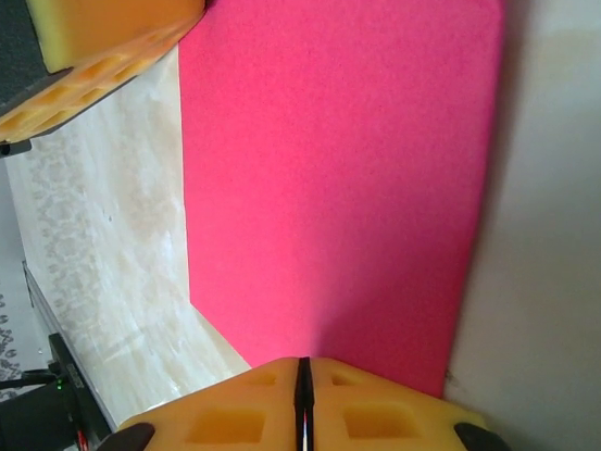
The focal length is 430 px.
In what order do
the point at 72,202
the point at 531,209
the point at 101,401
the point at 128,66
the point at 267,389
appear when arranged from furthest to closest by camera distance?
the point at 101,401
the point at 72,202
the point at 128,66
the point at 267,389
the point at 531,209

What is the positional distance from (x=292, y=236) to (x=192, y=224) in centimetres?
5.1

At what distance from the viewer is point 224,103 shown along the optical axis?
0.106 metres

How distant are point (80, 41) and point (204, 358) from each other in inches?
4.33

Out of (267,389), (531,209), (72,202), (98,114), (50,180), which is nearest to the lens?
(531,209)

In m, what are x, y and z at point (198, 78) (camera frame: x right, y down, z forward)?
(-0.027, -0.039, 0.113)

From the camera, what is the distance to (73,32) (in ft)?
0.258

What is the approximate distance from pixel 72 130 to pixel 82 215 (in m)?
0.053

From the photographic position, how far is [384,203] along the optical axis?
0.073 m

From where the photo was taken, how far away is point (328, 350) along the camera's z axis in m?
0.093

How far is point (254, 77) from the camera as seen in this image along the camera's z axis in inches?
3.69

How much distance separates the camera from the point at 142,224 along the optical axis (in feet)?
0.574

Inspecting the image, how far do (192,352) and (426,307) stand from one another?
11.4 centimetres

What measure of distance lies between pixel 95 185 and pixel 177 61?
0.409ft

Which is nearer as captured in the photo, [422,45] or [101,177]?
[422,45]

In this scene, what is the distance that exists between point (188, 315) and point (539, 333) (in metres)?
0.124

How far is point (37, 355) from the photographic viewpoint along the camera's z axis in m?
0.678

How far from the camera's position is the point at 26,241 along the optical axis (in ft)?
1.762

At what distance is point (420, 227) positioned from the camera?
0.069m

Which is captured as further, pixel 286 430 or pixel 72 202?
pixel 72 202

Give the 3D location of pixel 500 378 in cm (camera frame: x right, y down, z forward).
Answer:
(3.0, 2.3, 6.3)

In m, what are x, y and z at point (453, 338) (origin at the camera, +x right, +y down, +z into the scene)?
(0.025, 0.018, 0.068)

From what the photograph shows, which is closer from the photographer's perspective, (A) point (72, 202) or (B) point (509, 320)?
(B) point (509, 320)
